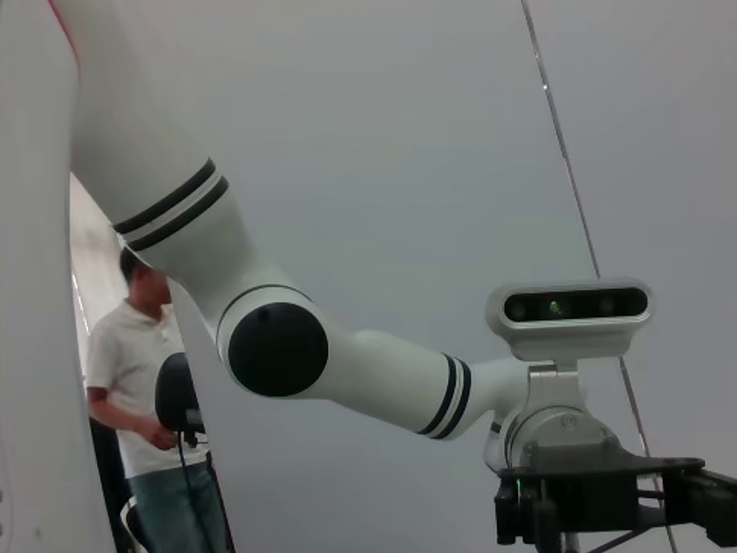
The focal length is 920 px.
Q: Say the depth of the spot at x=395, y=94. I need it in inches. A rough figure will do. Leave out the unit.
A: 34
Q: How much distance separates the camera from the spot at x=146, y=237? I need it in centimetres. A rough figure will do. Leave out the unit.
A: 55
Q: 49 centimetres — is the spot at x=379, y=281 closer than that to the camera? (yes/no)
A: no
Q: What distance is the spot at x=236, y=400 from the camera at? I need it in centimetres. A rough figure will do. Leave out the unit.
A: 89
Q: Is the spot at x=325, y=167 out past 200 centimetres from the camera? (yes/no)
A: no
